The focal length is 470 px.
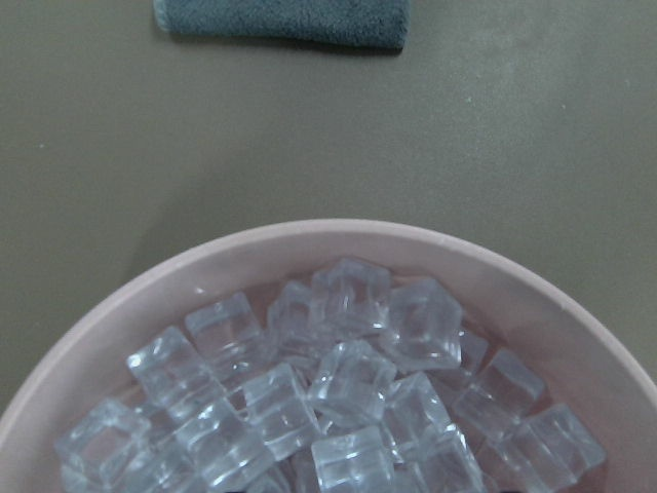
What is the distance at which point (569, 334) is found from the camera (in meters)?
0.132

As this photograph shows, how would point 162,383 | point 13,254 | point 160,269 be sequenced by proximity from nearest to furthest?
point 160,269, point 162,383, point 13,254

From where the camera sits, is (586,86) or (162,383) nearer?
(162,383)

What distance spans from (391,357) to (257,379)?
4.9 centimetres

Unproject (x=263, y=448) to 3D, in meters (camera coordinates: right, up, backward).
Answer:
(-0.023, -0.071, -0.166)

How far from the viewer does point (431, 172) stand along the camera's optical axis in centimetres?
23.1

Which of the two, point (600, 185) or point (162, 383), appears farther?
point (600, 185)

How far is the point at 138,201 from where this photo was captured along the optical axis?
0.230 m

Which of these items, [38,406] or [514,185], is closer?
[38,406]

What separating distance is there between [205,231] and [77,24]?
12.6 centimetres

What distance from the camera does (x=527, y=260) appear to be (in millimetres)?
227

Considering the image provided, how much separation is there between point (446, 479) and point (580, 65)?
20.4 centimetres

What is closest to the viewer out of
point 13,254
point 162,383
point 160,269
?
point 160,269

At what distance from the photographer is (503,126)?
0.766 ft

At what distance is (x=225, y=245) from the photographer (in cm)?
12.8

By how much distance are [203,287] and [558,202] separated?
174mm

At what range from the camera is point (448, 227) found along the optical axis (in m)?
0.229

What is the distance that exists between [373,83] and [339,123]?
1.04 inches

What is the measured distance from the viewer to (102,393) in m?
0.157

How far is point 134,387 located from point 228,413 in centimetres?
3.3

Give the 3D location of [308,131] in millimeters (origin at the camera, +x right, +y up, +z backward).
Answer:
(-10, 56, -233)

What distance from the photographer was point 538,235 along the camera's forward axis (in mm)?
228

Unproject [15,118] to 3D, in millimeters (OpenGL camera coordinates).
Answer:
(-156, 63, -234)
